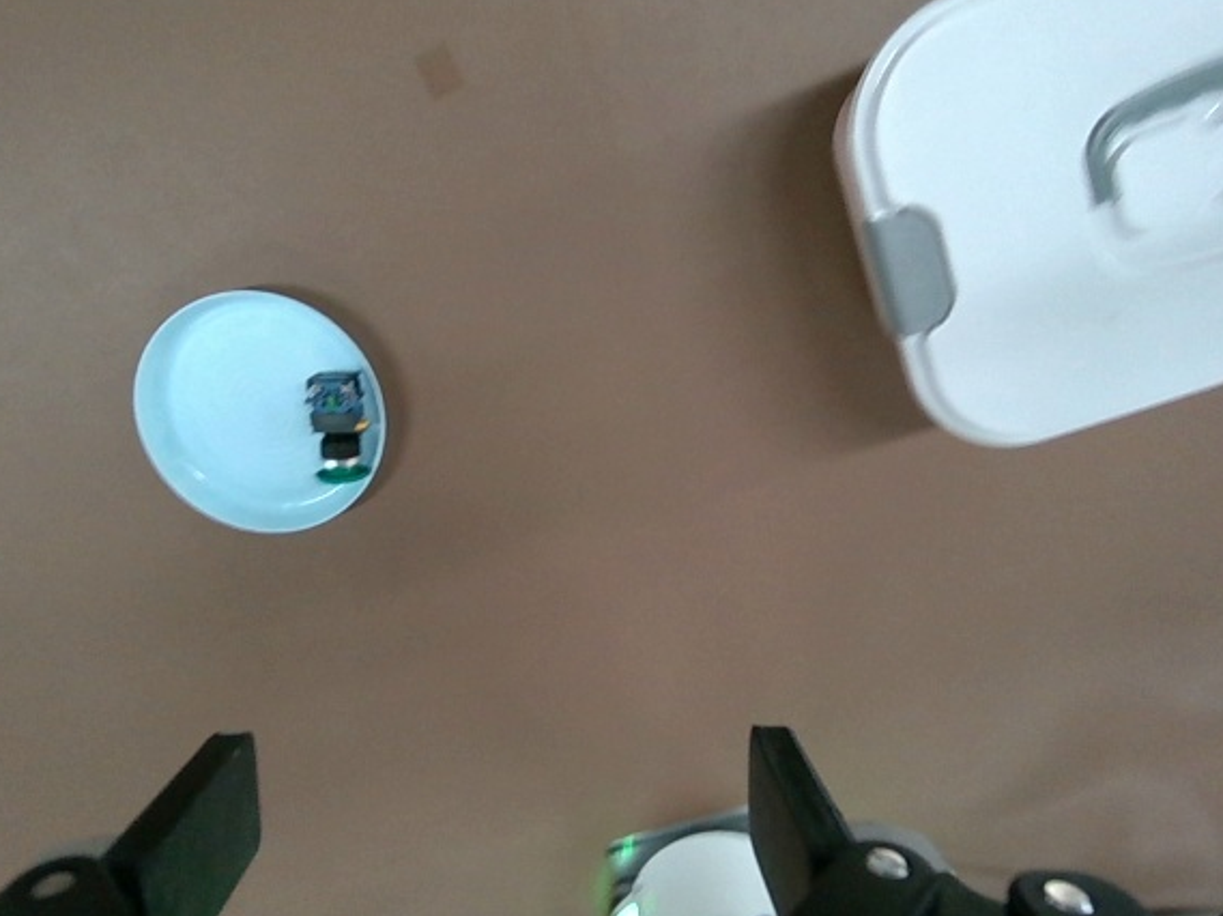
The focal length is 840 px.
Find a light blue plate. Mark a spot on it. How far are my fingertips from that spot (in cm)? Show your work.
Where the fingertips would meet: pixel (509, 743), depth ≈ 16.4 cm
Light blue plate: pixel (222, 418), depth ≈ 62.8 cm
Forward = object depth − fingertip depth = 62.8 − 16.4 = 46.4 cm
Right of the fingertips ≈ -24.6 cm
Down from the fingertips ≈ -7.0 cm
Straight-line distance = √(forward² + right² + down²) = √(46.4² + (-24.6)² + (-7.0)²) = 53.0 cm
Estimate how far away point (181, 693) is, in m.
0.708
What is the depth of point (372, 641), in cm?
68.6
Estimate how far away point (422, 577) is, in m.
0.666
